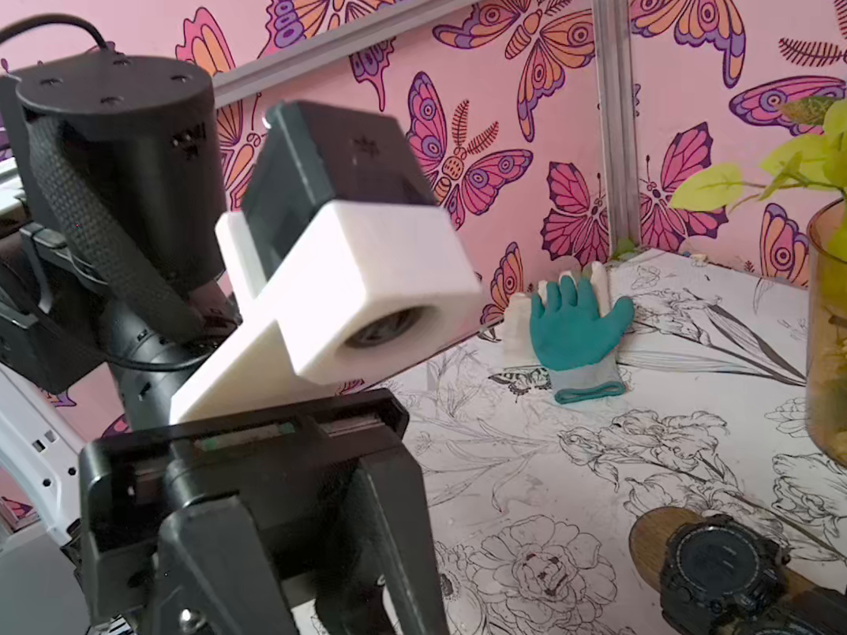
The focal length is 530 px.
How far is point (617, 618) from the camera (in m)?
0.382
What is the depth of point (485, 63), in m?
0.705
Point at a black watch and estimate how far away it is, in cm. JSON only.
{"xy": [721, 571], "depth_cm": 28.4}
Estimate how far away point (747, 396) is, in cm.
50.5
